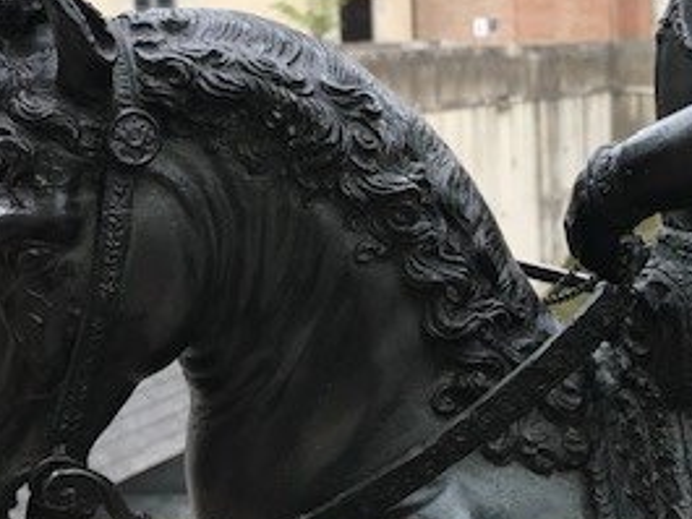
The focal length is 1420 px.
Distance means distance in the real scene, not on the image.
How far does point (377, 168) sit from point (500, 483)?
0.57 m

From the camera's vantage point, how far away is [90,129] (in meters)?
2.21

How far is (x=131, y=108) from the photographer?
2208 mm

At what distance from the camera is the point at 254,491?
8.03 ft

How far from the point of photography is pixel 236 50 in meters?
2.27

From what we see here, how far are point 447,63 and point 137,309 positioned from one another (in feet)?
78.3

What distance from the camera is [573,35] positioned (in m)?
40.8

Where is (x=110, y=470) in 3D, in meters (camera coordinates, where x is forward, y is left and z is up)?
(10.38, 1.66, -1.49)

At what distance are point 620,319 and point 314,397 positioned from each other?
20.7 inches

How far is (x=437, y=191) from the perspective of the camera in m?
2.35

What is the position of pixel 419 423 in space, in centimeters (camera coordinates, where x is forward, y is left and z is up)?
(240, -12, -27)

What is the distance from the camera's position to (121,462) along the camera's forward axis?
10529mm

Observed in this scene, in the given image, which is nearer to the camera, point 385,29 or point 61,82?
point 61,82

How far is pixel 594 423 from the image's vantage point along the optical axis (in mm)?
2426

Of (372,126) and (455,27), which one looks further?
(455,27)

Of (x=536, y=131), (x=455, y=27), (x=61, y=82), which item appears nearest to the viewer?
(x=61, y=82)

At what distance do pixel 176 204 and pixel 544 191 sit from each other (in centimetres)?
2635

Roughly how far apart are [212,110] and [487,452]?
726 mm

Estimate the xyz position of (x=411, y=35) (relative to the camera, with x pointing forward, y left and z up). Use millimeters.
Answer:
(43425, -2008, 6931)

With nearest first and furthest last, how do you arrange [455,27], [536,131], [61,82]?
1. [61,82]
2. [536,131]
3. [455,27]

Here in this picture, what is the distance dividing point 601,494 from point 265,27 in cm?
96

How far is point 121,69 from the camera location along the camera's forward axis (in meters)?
2.23
